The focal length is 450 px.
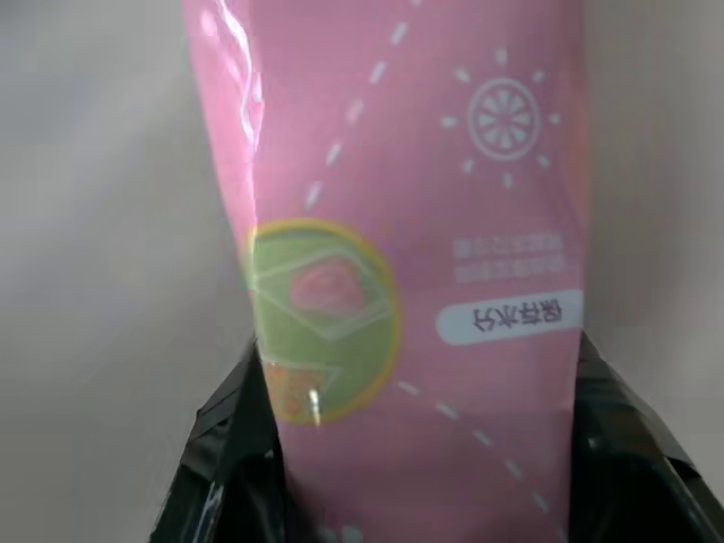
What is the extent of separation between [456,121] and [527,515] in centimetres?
5.4

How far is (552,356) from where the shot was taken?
59 mm

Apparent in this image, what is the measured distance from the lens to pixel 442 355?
0.058m

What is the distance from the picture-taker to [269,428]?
0.060m

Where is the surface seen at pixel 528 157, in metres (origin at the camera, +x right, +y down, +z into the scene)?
(0.022, -0.015, 0.058)

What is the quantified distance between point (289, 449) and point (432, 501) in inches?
0.81

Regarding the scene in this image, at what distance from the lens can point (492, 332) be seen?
58mm

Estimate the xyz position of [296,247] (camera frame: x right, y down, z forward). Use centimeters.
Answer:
(-0.8, -0.3, 5.8)

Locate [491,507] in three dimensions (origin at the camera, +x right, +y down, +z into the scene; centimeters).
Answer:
(1.8, 3.2, 6.0)

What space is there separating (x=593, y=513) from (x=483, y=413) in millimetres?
19

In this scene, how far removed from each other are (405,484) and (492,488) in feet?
0.039

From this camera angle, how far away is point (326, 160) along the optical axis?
5.7 cm

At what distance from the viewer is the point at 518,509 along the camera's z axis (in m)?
0.060

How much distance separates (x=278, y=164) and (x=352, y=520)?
48 millimetres

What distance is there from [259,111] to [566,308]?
47 millimetres

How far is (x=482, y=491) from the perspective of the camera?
0.060 m

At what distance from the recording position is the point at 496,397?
58 mm

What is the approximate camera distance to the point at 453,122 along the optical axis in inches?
2.27
